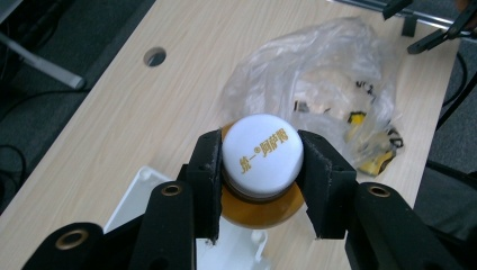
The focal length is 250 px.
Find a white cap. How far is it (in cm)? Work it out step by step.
Position in the image: (262, 145)
Opposite edges: (263, 114), (263, 198)
Size in the image = 198 − 114 = 84 px
True size ≈ 3.2 cm
Distance from the camera = focal length × true size / size in the image = 250 × 3.2 / 84 = 9.5 cm
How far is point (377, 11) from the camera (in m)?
0.468
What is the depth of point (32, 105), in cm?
131.0
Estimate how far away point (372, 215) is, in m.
0.059
